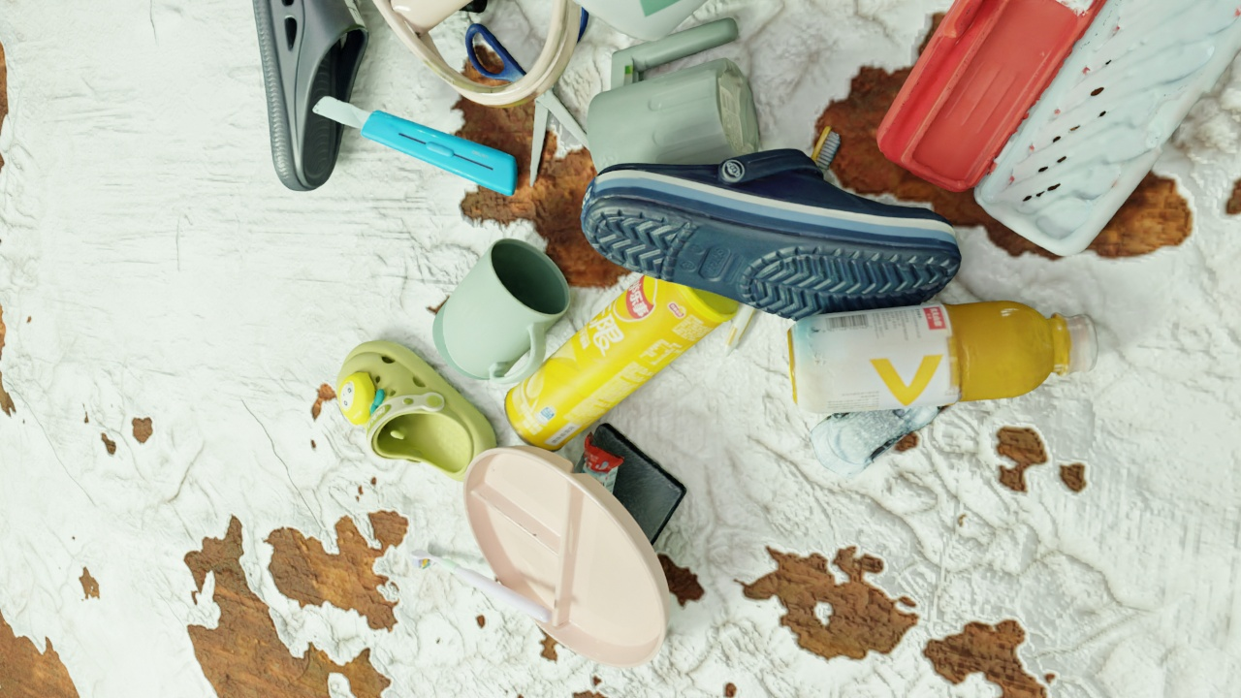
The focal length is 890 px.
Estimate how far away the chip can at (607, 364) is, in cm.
72.4
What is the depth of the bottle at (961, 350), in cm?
58.8
